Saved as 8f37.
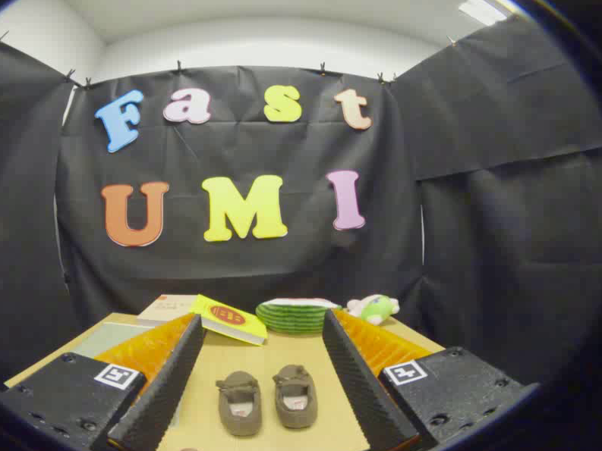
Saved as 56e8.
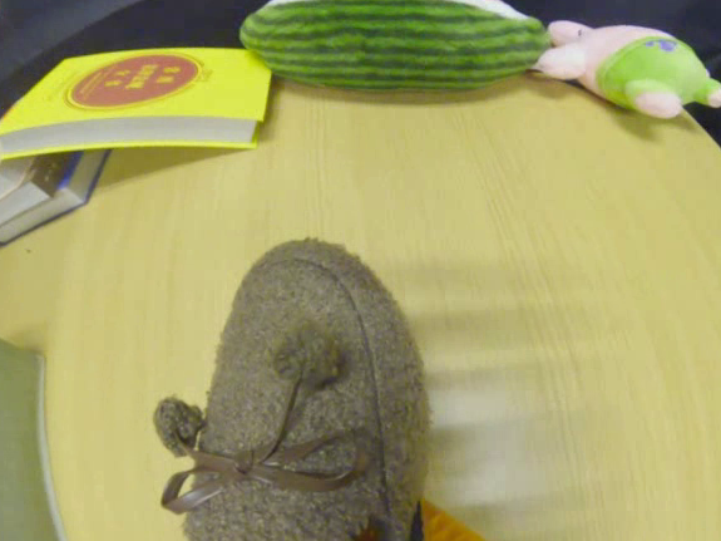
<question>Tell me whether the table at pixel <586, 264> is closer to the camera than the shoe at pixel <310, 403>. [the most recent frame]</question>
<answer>no</answer>
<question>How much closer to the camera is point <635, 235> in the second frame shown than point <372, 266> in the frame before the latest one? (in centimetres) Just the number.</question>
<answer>85.6</answer>
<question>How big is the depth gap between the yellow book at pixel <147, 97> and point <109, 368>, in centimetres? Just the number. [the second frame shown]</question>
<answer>5.5</answer>
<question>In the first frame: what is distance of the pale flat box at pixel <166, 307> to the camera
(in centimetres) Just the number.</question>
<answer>72.8</answer>
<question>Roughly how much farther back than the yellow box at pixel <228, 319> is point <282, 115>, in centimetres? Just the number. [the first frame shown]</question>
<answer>35.3</answer>
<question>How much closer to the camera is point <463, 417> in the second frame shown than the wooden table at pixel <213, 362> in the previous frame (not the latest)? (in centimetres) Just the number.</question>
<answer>36.5</answer>
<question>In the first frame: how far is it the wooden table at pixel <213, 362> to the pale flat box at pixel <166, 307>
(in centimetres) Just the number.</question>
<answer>30.0</answer>
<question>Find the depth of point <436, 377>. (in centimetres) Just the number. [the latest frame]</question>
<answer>23.2</answer>
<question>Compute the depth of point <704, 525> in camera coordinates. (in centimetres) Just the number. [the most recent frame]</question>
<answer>14.3</answer>
